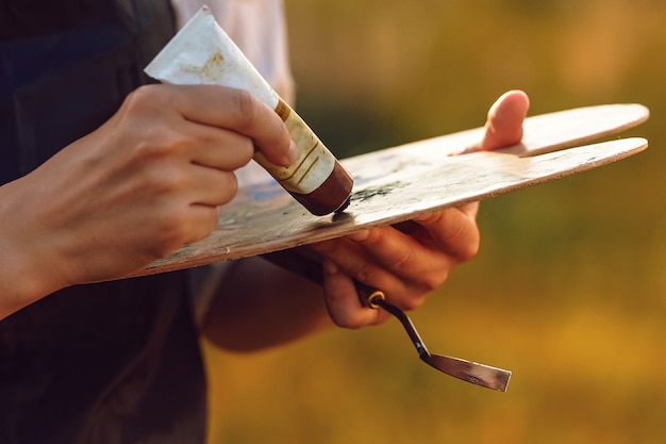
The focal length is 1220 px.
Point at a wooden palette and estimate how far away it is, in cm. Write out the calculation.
Location: (416, 181)
Edges: (144, 270), (646, 117)
Span in the image = sqrt((646 - 144)**2 + (270 - 117)**2) = 525 px
Actual span ~ 31.2 cm
Distance from the camera = focal length * actual span / span in the image = 1220 * 31.2 / 525 = 72.5 cm
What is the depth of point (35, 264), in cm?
64.5
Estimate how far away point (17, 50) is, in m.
0.827
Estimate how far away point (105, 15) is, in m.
0.851
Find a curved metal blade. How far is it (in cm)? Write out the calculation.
Location: (470, 372)
Edges: (421, 357), (508, 382)
Span in the image = sqrt((508 - 421)**2 + (382 - 357)**2) = 91 px
Actual span ~ 5.4 cm
Distance from the camera = focal length * actual span / span in the image = 1220 * 5.4 / 91 = 72.4 cm
